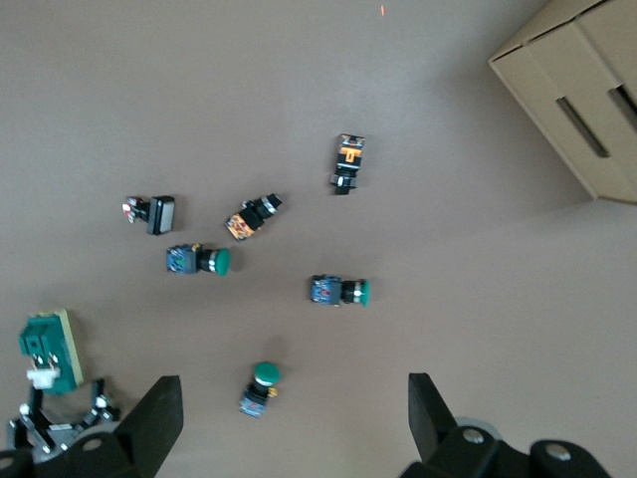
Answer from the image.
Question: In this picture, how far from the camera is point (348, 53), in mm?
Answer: 480 millimeters

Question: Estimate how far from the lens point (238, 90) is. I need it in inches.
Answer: 19.3 inches

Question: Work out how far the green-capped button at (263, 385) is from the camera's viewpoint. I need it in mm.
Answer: 557 millimeters

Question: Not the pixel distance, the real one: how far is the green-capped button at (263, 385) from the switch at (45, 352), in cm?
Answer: 30.6 centimeters

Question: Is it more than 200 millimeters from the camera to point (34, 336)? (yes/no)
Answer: yes

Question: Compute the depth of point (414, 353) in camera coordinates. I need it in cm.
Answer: 57.6 centimeters

